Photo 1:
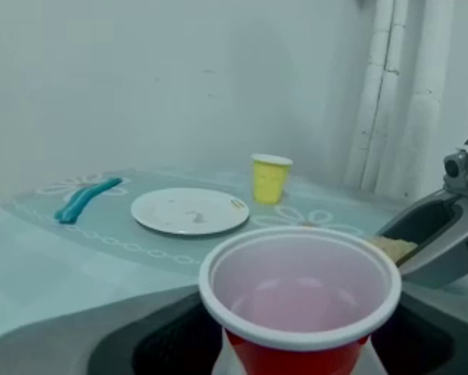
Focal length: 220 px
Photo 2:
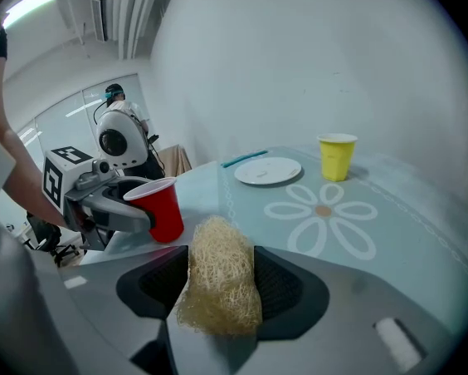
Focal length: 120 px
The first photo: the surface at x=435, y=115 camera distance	0.401 metres
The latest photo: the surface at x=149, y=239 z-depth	0.167 metres
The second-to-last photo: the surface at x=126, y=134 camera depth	0.672 metres
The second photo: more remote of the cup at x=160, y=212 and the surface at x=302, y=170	the surface at x=302, y=170
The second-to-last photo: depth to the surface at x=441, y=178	0.540 metres
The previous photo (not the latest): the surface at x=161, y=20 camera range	0.593 metres
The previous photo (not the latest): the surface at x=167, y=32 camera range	0.613 metres
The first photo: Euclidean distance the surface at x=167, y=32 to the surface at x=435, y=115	0.817 metres
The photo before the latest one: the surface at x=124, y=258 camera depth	0.207 metres
